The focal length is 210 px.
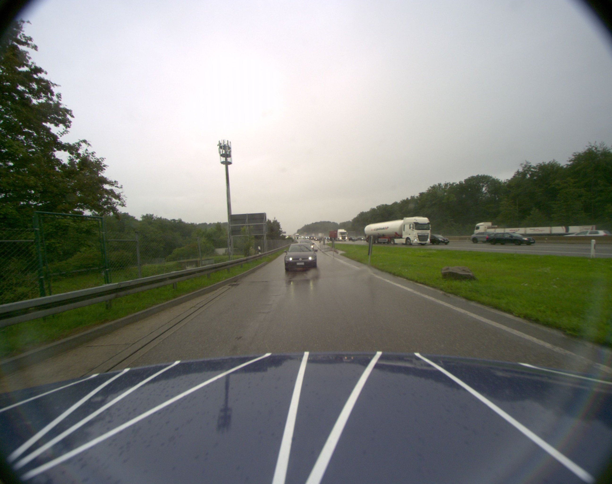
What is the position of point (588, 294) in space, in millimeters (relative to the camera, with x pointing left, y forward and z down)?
(-7107, 5434, 1260)

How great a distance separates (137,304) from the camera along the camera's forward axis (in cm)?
554

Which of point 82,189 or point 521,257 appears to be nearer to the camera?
point 82,189

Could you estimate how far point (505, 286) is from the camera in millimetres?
6581

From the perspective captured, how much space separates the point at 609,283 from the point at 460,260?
7.73m

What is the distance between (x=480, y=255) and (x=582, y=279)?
7819 millimetres

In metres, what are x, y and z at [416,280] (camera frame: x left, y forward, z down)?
(-3.92, 7.72, 1.29)

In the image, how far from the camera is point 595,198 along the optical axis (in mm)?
56593

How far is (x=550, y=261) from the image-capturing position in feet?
37.3

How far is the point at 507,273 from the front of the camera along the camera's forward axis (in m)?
9.17

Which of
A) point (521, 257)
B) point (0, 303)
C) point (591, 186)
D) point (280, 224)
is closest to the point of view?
point (0, 303)

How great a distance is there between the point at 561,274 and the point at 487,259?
17.4 ft

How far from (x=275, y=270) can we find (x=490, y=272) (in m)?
10.5

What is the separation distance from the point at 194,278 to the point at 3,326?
417 centimetres

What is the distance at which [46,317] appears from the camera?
10.9 feet

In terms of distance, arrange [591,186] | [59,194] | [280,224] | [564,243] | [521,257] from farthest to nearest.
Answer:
[591,186], [280,224], [564,243], [521,257], [59,194]

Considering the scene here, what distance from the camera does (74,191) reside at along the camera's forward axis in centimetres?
622

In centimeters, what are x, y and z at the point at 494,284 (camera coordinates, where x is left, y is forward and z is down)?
(-569, 654, 121)

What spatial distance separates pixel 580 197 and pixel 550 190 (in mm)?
10574

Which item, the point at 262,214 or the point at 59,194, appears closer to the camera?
the point at 59,194

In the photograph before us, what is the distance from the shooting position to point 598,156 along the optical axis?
211 ft

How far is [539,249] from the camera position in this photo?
18543mm

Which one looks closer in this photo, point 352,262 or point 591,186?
point 352,262
